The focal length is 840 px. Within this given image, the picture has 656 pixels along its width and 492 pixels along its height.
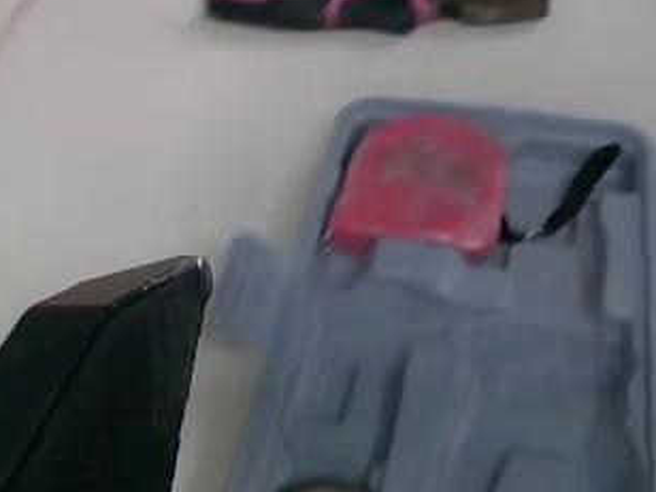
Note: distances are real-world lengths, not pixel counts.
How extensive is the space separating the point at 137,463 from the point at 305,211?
0.816ft

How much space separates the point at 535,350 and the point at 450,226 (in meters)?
0.051

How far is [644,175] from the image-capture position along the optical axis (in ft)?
0.958

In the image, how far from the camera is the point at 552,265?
0.944ft

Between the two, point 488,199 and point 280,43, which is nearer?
point 488,199

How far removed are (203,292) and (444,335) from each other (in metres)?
0.182

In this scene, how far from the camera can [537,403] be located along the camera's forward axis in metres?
0.258

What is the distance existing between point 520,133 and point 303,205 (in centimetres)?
8.9

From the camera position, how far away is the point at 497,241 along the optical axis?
29.7cm

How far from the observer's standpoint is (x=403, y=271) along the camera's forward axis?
283 millimetres

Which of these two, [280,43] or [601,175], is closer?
[601,175]

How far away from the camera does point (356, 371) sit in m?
0.271

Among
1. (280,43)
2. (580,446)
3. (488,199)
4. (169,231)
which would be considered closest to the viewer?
(580,446)

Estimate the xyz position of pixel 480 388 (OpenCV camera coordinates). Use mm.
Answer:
(48, 45, 262)

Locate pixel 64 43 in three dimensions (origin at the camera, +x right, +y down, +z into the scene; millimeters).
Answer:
(-125, -97, 413)

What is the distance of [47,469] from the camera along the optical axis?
65 mm

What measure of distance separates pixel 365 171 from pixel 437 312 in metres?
0.059

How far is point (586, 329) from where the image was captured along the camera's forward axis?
27.0cm

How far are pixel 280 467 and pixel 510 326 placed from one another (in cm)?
8.7

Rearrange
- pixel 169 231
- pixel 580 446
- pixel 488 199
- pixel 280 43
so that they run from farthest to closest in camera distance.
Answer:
pixel 280 43, pixel 169 231, pixel 488 199, pixel 580 446

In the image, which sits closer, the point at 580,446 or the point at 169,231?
the point at 580,446

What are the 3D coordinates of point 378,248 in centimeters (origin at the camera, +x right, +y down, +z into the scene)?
(1.8, 0.1, 28.8)

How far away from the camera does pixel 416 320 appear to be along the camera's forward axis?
27.9 centimetres
